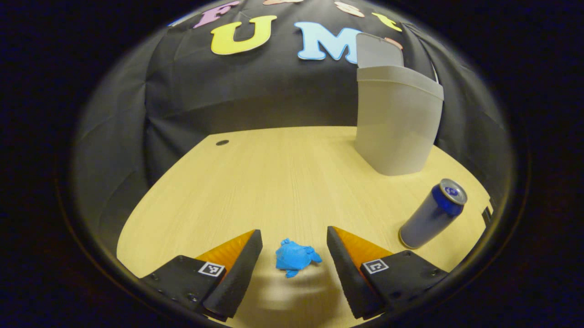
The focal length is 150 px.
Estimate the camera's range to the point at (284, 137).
The distance from the camera to the point at (284, 137) comes out to 61.3 centimeters.
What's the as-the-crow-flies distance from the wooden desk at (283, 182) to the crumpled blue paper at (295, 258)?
distance from the wooden desk at (283, 182) to the crumpled blue paper at (295, 258) is roughly 21.6 centimeters
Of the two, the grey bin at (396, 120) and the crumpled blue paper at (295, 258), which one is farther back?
For the grey bin at (396, 120) versus the crumpled blue paper at (295, 258), the deeper object is the grey bin.
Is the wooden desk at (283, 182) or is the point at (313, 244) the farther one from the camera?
Between the wooden desk at (283, 182) and the point at (313, 244), the more distant from the lens is the wooden desk at (283, 182).
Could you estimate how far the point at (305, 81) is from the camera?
The point at (305, 81) lies at roughly 59.2 centimeters from the camera.
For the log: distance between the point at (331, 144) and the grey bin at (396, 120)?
The actual distance between the point at (331, 144) and the grey bin at (396, 120) is close to 28.8 centimeters.
